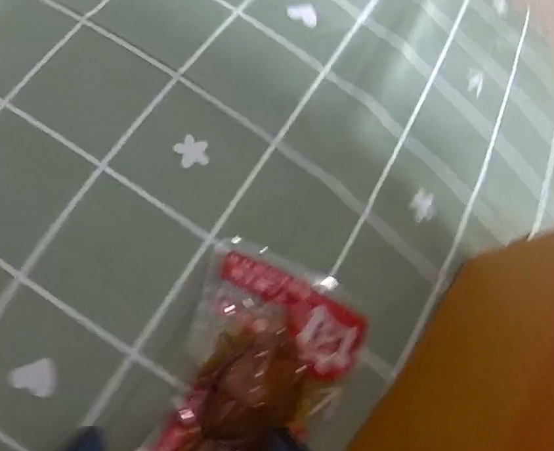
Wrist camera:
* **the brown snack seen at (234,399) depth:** 0.154 m
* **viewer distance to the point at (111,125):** 0.172 m
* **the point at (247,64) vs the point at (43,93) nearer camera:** The point at (43,93)
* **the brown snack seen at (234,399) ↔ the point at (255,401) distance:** 0.007 m
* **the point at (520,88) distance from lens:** 0.276 m
